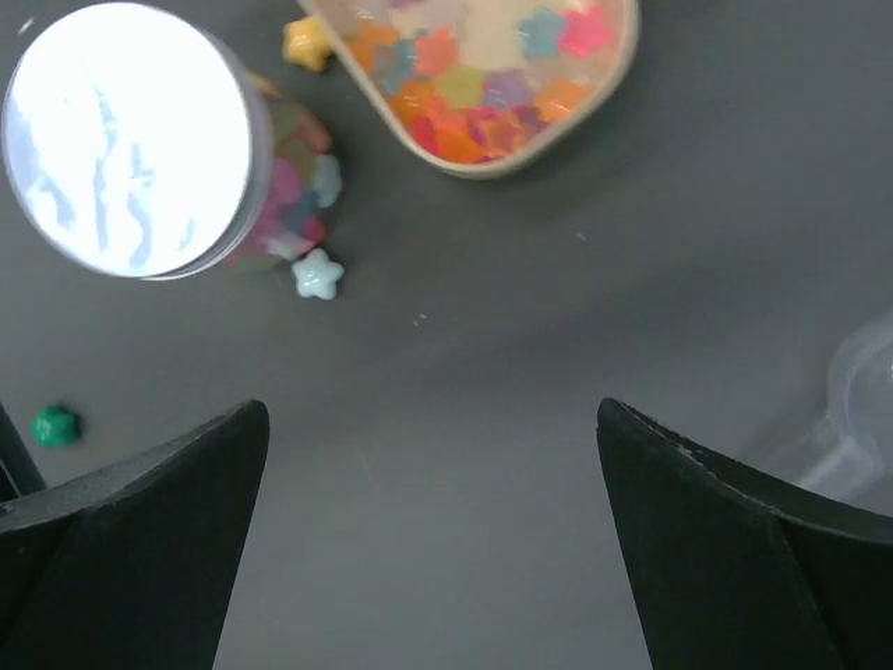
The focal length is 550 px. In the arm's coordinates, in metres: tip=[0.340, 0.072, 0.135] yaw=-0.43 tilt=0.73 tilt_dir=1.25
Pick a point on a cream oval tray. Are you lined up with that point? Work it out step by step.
Cream oval tray: pixel (479, 83)
Going straight down, the gripper lands at: (458, 344)
Offset right in the picture ≈ 0.008 m
Offset up in the picture ≈ 0.117 m
Picture right, in the arm's axes = (cos(yaw), sin(yaw)) = (cos(-0.43), sin(-0.43)) = (0.909, -0.417)
Picture up, in the arm's axes = (-sin(yaw), cos(yaw)) = (0.417, 0.909)
Move = offset right * picture right + offset up * picture up = 0.008 * (0.909, -0.417) + 0.117 * (0.417, 0.909) = (0.056, 0.103) m
Target = tip + move = (0.340, 0.072) + (0.056, 0.103) = (0.396, 0.175) m
Length of the move = sqrt(0.056^2 + 0.103^2) = 0.117 m
Lined up (within 0.02 m)? 0.117 >= 0.02, so no
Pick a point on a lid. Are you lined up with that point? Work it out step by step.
Lid: pixel (126, 136)
Going straight down, the gripper lands at: (458, 344)
Offset right in the picture ≈ -0.100 m
Offset up in the picture ≈ 0.079 m
Picture right, in the arm's axes = (cos(yaw), sin(yaw)) = (cos(-0.43), sin(-0.43)) = (0.909, -0.417)
Picture up, in the arm's axes = (-sin(yaw), cos(yaw)) = (0.417, 0.909)
Move = offset right * picture right + offset up * picture up = -0.100 * (0.909, -0.417) + 0.079 * (0.417, 0.909) = (-0.058, 0.114) m
Target = tip + move = (0.340, 0.072) + (-0.058, 0.114) = (0.282, 0.186) m
Length of the move = sqrt((-0.058)^2 + 0.114^2) = 0.128 m
Lined up (within 0.02 m)? 0.128 >= 0.02, so no
